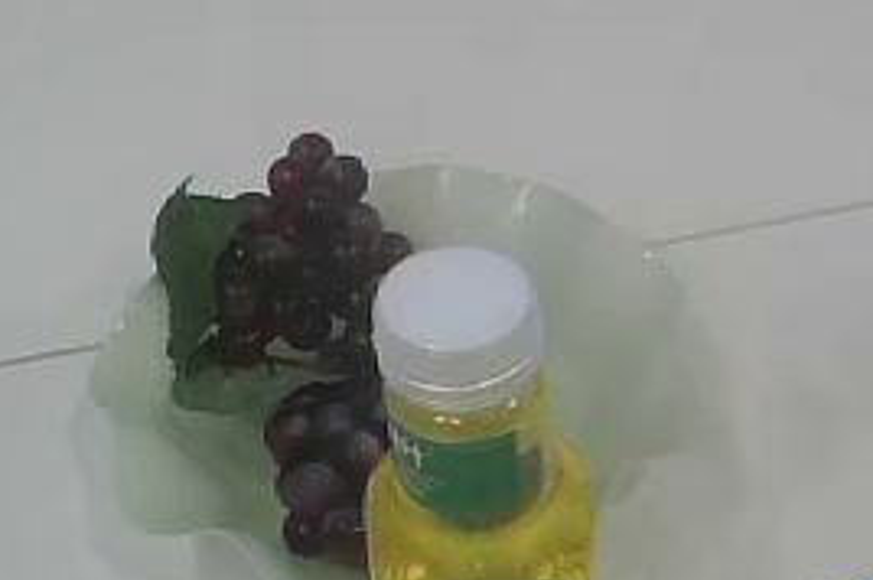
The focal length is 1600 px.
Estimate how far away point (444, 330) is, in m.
0.37
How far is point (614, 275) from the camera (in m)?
0.61
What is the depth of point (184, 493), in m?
0.55
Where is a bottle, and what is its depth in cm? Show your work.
Position in the image: (477, 503)
Endpoints: (369, 550), (593, 537)
Size in the image = sqrt((593 - 369)^2 + (550 - 537)^2) = 224 px
True size ≈ 5.8 cm
Distance = focal length * true size / size in the image = 1600 * 5.8 / 224 = 41.4 cm
